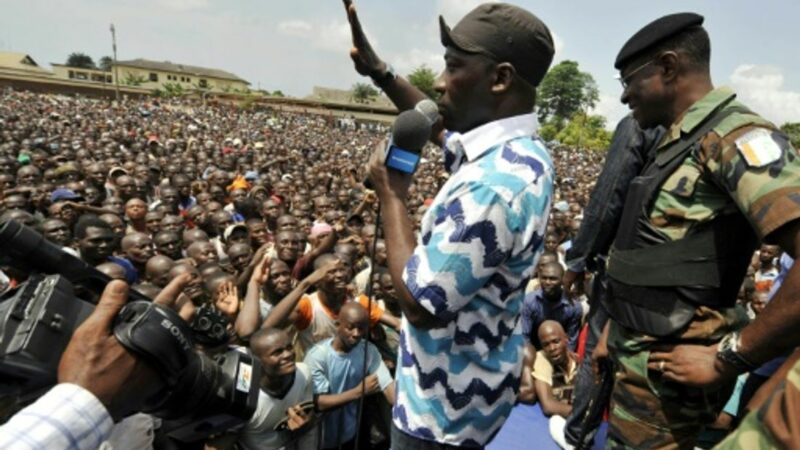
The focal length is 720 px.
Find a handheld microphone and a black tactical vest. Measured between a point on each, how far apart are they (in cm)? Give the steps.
Handheld microphone: at (409, 138), depth ≈ 135.2 cm
Black tactical vest: at (681, 263), depth ≈ 145.3 cm
Offset across the image ≈ 60.4 cm
Depth offset = 145.3 - 135.2 = 10.1 cm
Total distance = √(offset across the image² + depth offset²) = √(60.4² + 10.1²) = 61.2 cm
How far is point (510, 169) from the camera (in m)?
1.326
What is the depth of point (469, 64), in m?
1.388
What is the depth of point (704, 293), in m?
1.451
